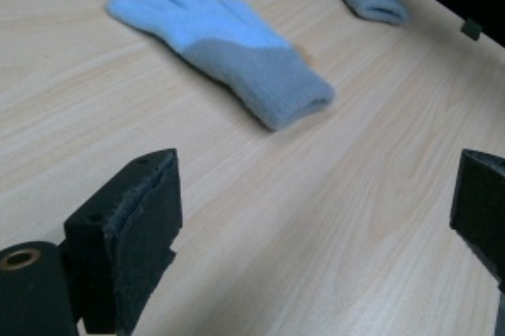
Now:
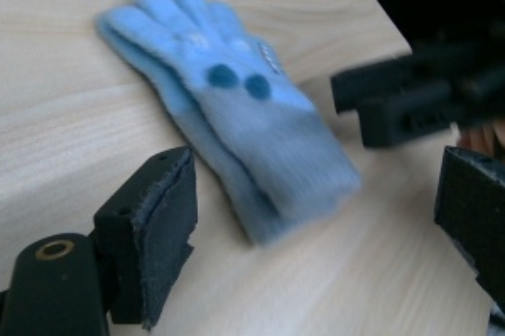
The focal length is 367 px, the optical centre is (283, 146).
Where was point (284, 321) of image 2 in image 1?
[306, 181]
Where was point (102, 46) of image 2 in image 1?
[113, 21]
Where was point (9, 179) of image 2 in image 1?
[73, 110]
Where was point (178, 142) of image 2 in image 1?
[187, 72]
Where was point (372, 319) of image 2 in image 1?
[390, 177]
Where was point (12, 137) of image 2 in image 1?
[68, 86]
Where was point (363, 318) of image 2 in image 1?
[381, 176]
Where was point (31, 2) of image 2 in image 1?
[55, 3]
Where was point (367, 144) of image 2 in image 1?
moved
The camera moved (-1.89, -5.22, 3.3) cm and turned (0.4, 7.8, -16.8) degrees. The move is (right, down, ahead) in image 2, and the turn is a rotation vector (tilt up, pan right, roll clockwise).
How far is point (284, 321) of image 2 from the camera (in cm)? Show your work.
Same point in image 1: (306, 181)
Lens distortion: small
Corrected for the turn = (306, 181) rotated by (-0.4, -7.8, 16.8) degrees = (245, 182)
Shift in y = 182 - 321 = -139 px
Pixels from centre = 182 - 146 = 36 px
Depth = (focal length * move down - pixels from centre * move ahead) / shift = (367 * (-5.22) - 36 * 3.3) / (-139) = (-1915.74 - 118.8) / (-139) = -2034.54 / (-139) = 14.6 cm
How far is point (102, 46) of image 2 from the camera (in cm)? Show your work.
Same point in image 1: (113, 21)
Lens distortion: small
Corrected for the turn = (113, 21) rotated by (-0.4, -7.8, 16.8) degrees = (97, -39)
Shift in y = -39 - 46 = -85 px
Pixels from centre = -39 - 146 = -185 px
Depth = (focal length * move down - pixels from centre * move ahead) / shift = (367 * (-5.22) - (-185) * 3.3) / (-85) = (-1915.74 - (-610.5)) / (-85) = -1305.24 / (-85) = 15.4 cm
